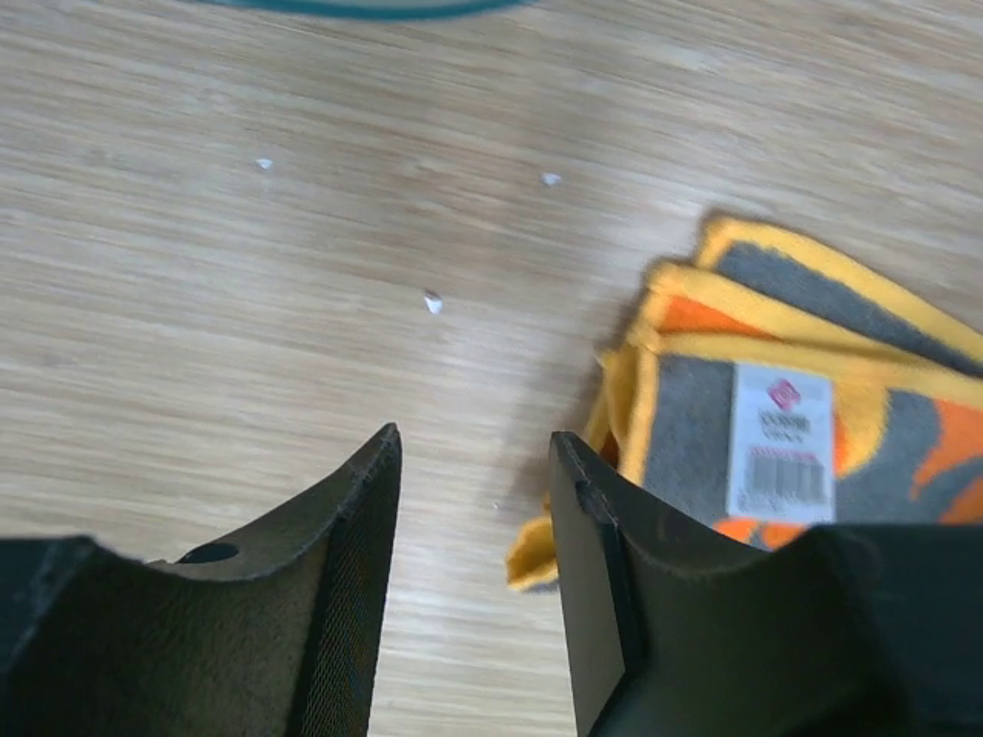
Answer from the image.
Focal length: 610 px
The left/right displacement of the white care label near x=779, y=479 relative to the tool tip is 0.09 meters right.
